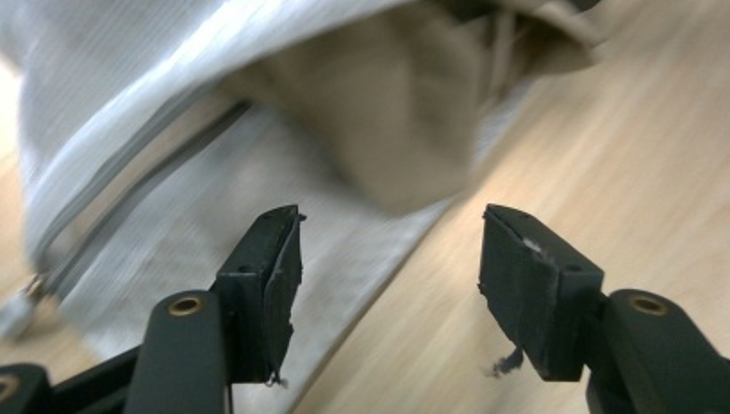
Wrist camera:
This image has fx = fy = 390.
estimated depth of the point at <618, 27>: 17 cm.
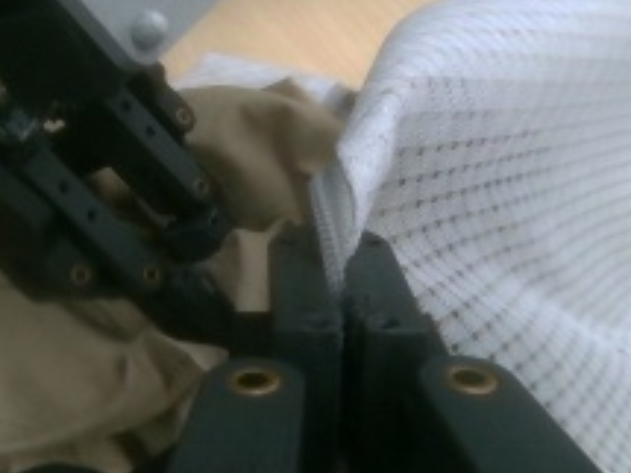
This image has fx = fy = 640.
estimated depth of the point at <136, 1>: 11 cm.
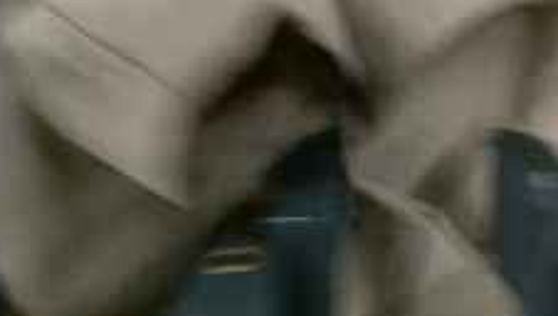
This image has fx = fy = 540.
estimated depth of the point at <137, 141>: 10 cm.
